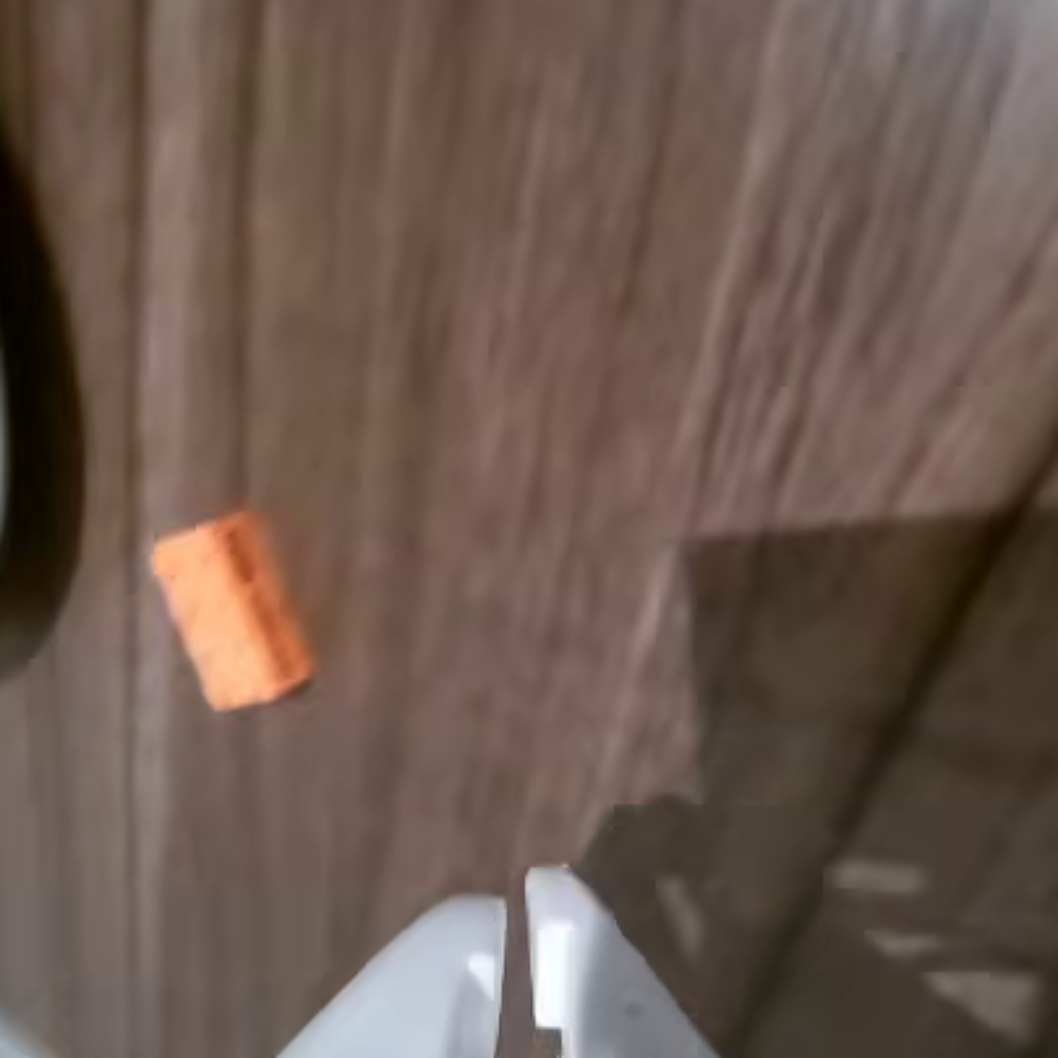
Tell me if the loose brick would slide into a 10 millimeters opening without touching the sides. no
How far is the loose brick from where the picture was taken (millimeters)? Digits only. 167
Length of the loose brick (longest side) (millimeters)? Digits only. 35
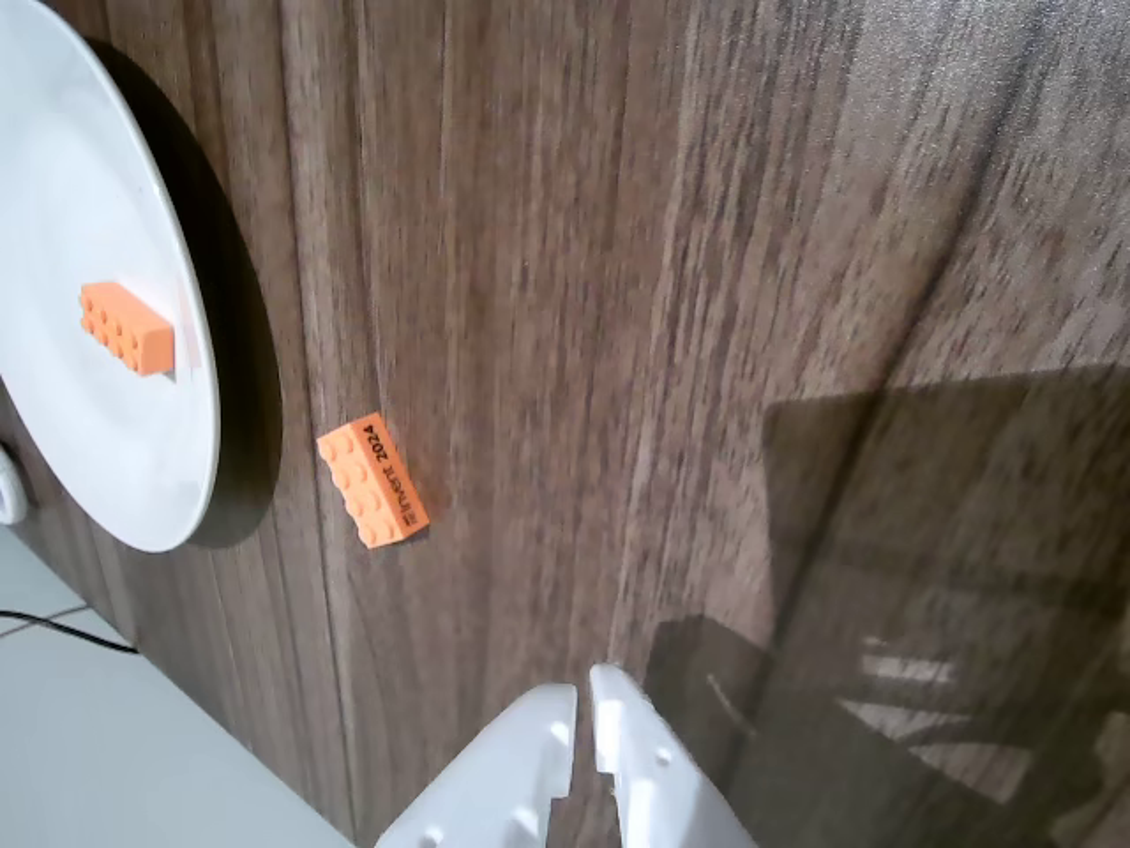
Tell me if the block would slide into a 40 millimeters opening without touching the sides. yes
How far is the plate from where the picture was taken (millimeters)? Digits only. 206
Length of the block (longest side) (millimeters)? Digits only. 35
